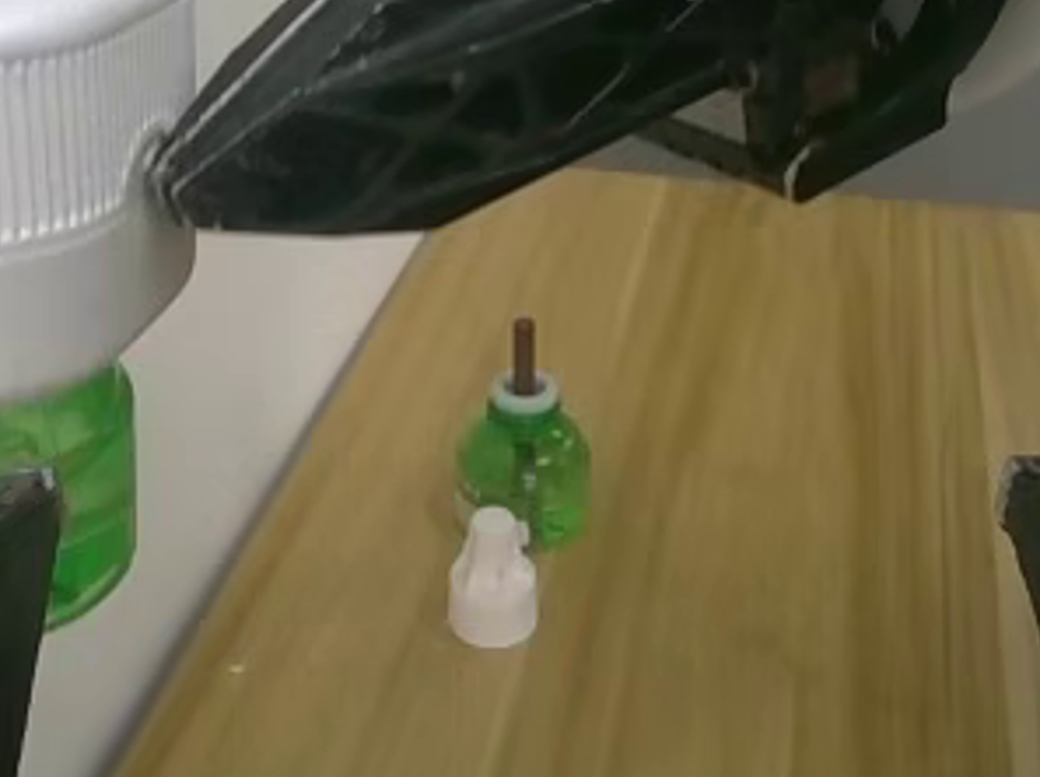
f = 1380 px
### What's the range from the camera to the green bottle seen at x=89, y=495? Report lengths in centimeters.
Roughly 16.6 centimeters.

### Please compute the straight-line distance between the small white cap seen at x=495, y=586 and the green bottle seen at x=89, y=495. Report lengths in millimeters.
~247 millimeters

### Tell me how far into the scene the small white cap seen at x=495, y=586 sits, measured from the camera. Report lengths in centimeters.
40.1 centimeters, roughly.

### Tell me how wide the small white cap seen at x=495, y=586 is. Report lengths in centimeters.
Best guess: 2.6 centimeters.

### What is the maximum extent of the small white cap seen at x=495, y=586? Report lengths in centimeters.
Probably 4.2 centimeters.

